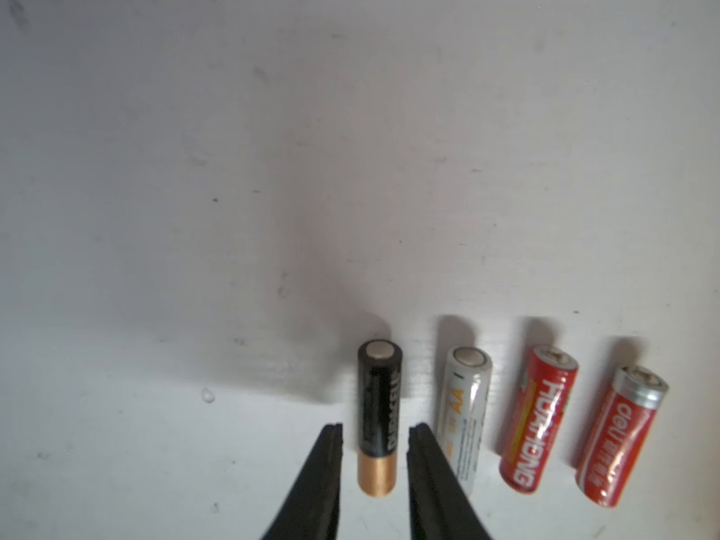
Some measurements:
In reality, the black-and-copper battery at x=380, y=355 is 12 millimeters wide.
